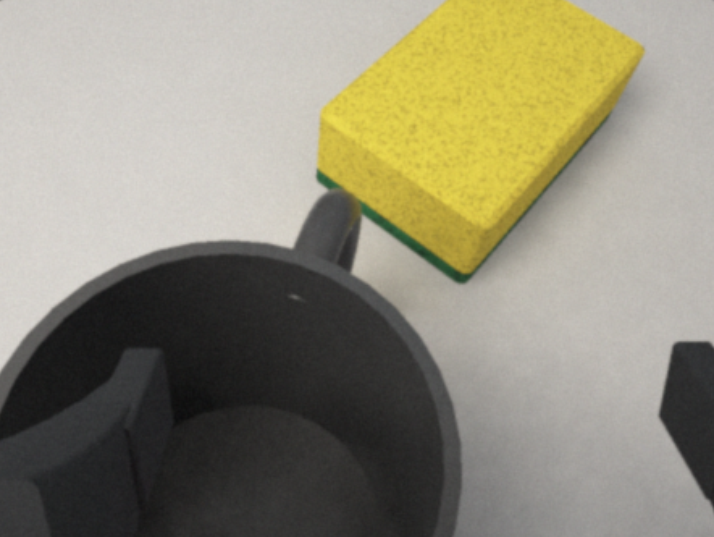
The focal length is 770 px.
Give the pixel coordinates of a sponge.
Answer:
(474, 117)

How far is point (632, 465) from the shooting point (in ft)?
0.733

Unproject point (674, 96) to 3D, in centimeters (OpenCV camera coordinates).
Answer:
(12.2, -6.6, 29.7)

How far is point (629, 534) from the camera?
214 mm

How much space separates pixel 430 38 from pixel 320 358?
0.409 ft

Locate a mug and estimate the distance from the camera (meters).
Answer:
(260, 397), 0.211 meters

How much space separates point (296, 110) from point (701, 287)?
0.152 m

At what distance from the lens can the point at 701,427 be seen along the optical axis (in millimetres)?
117

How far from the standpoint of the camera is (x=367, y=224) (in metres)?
0.256

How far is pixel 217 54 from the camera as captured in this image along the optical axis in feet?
0.942

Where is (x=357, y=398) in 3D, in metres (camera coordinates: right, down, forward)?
(0.000, 0.030, 0.180)

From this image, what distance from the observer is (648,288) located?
0.830 ft

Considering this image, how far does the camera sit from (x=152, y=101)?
10.77 inches

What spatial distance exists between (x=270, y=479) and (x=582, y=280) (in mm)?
119

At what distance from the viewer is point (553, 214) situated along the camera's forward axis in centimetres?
26.4
